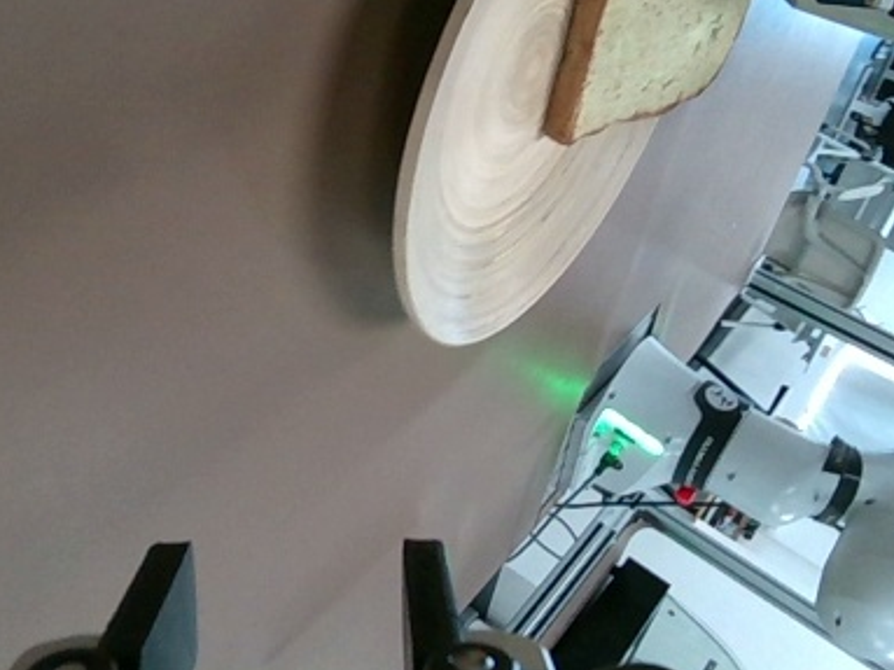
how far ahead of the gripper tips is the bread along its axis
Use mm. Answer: About 320 mm.
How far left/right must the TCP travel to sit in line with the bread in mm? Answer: Right: 167 mm.
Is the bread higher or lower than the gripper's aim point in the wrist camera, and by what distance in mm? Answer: Up: 162 mm.
